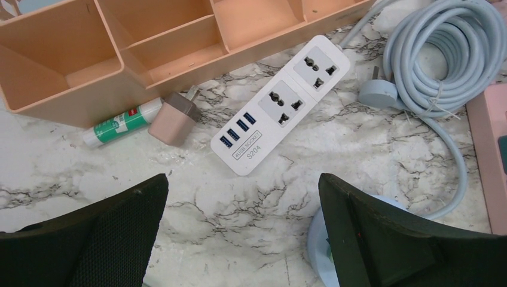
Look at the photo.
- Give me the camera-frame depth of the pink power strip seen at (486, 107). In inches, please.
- About 10.4 in
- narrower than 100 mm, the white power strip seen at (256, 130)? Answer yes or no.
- Yes
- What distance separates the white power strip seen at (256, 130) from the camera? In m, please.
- About 0.244 m
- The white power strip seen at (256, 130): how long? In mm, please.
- About 157 mm
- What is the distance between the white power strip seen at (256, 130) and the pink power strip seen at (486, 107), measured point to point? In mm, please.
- About 241 mm
